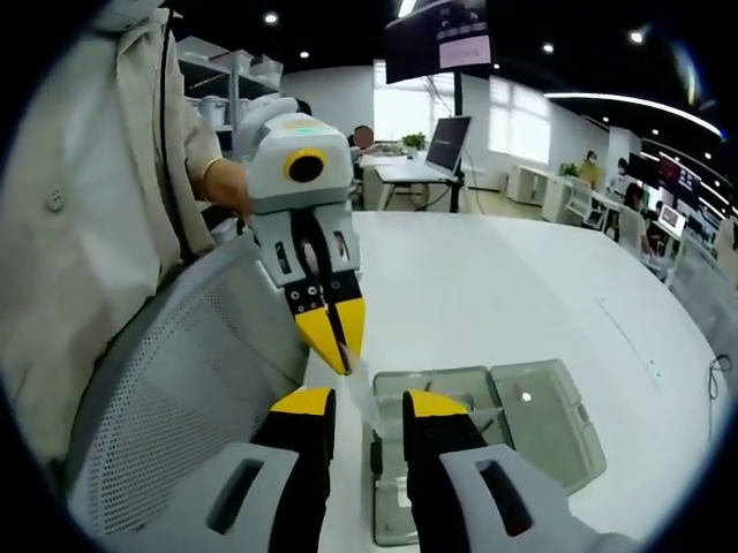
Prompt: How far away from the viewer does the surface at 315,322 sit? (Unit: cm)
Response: Roughly 15.0 cm from the viewpoint.

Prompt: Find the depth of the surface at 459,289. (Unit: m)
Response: That's 0.408 m.

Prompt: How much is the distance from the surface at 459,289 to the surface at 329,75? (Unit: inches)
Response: About 202.6 in apart.

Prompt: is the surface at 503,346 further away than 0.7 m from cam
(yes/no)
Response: No

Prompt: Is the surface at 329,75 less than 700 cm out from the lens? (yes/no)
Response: Yes

